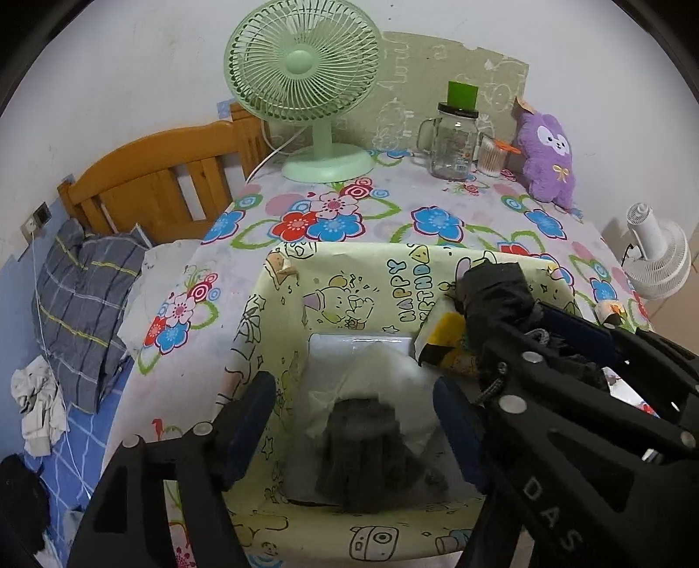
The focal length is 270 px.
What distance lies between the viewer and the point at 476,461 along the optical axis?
2.02 inches

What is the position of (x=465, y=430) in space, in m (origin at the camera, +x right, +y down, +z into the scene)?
(0.032, 0.035, 0.065)

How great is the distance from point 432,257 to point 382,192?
0.897 feet

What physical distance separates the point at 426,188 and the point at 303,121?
221mm

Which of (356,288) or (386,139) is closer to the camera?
(356,288)

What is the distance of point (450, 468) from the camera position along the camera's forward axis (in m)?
0.149

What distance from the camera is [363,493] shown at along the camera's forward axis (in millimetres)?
107

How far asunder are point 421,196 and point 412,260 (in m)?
0.278

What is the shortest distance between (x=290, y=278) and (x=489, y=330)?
0.114m

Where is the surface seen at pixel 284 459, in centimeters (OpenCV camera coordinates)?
(-4.1, 9.2, 13.8)

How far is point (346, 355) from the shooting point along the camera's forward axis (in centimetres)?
20.4

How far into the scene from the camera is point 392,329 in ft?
0.646

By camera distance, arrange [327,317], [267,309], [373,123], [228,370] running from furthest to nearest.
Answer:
1. [373,123]
2. [327,317]
3. [267,309]
4. [228,370]

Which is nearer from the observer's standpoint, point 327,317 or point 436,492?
point 436,492

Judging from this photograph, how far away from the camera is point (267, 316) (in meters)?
0.135

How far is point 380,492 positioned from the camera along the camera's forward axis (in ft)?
0.354

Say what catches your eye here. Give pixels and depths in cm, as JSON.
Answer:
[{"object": "paper-lined box", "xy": [341, 280], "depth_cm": 16.8}]

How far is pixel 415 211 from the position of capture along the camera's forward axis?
1.157 feet
